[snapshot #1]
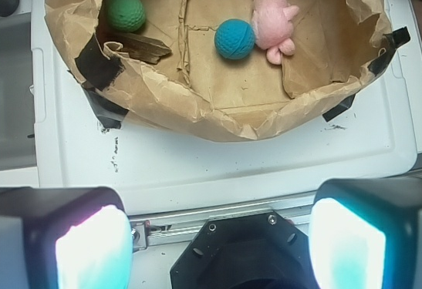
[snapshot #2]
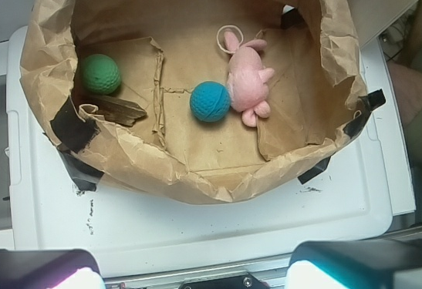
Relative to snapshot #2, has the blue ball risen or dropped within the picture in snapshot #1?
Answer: risen
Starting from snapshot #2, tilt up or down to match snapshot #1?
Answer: down
